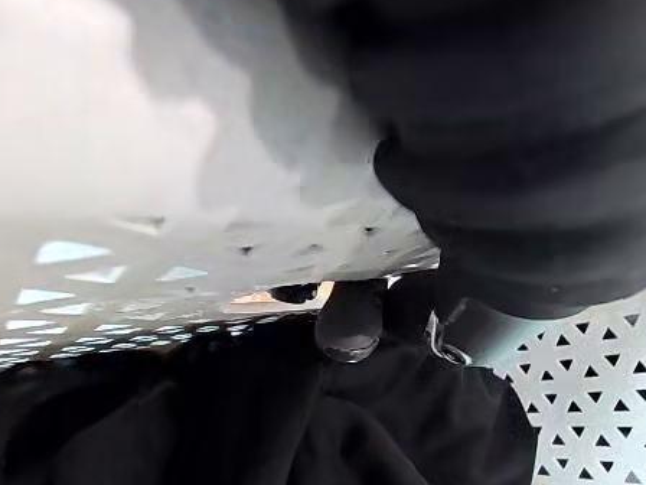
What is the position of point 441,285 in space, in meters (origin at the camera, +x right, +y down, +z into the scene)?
(0.026, 0.009, 0.094)

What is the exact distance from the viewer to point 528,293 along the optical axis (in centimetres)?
7.2

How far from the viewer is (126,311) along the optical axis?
0.101m

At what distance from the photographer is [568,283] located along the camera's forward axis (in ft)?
0.214

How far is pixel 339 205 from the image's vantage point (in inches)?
2.79

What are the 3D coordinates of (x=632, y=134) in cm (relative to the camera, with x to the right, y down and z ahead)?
(3.2, -1.1, 4.6)

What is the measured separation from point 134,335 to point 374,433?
8.2 centimetres

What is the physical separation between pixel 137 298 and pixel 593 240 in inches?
3.28

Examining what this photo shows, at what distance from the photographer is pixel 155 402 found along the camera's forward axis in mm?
133

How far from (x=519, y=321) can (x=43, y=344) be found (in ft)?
0.395

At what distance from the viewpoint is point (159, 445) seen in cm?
12.5

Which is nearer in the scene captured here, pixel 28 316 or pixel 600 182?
pixel 600 182

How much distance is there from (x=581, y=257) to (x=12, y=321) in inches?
4.12

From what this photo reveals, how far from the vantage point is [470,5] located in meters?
0.041

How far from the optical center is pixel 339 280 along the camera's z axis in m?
0.115

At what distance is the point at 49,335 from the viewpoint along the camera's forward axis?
4.34 inches

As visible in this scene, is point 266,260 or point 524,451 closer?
point 266,260

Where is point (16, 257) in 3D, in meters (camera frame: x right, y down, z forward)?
(-0.041, 0.002, 0.060)

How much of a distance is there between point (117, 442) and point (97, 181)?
98 millimetres

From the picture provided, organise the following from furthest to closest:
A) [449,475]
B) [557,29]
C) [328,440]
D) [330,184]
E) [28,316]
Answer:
[449,475] > [328,440] > [28,316] > [330,184] > [557,29]

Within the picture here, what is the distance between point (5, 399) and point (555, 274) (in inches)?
5.99

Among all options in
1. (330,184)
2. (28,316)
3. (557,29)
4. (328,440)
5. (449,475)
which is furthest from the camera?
(449,475)

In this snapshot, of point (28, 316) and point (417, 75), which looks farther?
point (28, 316)
